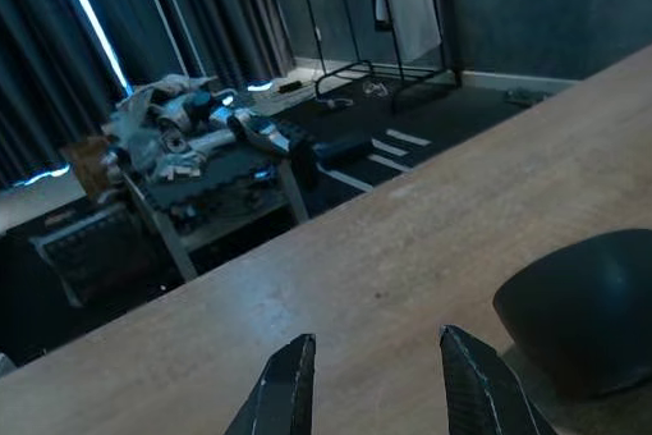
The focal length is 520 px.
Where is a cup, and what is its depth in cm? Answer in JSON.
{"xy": [593, 308], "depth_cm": 25.7}
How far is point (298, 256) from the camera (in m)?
0.499
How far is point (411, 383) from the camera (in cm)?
32.9
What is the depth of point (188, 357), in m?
0.416
